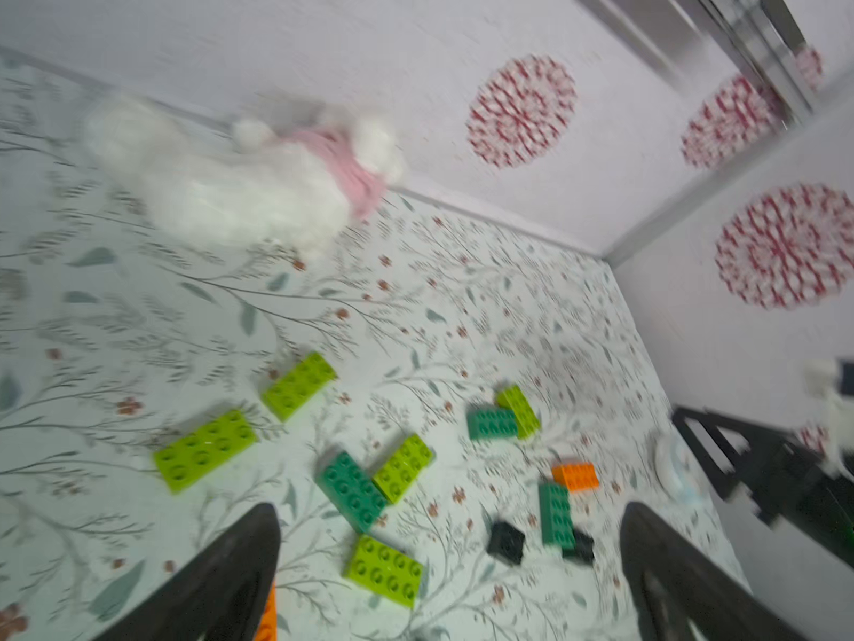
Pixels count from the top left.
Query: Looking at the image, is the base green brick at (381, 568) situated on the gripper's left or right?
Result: left
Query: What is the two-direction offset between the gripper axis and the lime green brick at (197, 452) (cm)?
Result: left 20.0, down 12.6
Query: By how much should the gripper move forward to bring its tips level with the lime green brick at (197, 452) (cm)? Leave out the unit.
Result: 14.2
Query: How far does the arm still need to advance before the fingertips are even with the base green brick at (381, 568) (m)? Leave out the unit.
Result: 0.124
